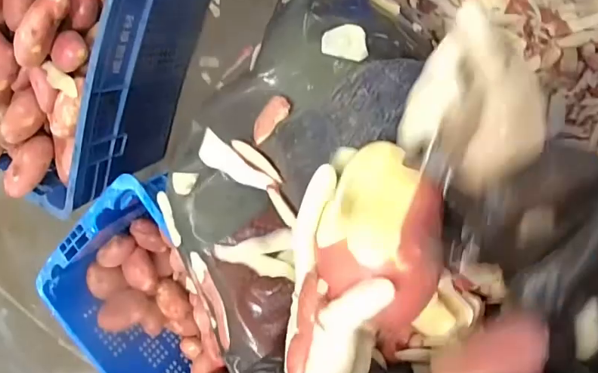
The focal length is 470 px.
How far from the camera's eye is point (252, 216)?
1.376 ft

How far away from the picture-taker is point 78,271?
0.799m

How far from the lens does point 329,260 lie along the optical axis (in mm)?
298

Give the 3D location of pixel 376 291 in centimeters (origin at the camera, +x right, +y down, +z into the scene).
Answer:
(4.6, 6.3, 27.0)

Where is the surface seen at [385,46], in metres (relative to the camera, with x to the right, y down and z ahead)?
(0.063, -0.109, 0.342)

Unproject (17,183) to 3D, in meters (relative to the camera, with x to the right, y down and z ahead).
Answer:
(-0.453, -0.023, 0.645)

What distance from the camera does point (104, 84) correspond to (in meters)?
0.644

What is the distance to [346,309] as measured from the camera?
278mm

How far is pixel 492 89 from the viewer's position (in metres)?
0.250

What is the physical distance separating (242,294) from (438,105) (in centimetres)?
24.4

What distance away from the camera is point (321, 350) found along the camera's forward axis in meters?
0.284

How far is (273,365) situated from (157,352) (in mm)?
647

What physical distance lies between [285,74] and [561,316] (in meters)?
0.256

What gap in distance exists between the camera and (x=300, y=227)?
319 millimetres

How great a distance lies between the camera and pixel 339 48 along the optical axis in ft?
1.076
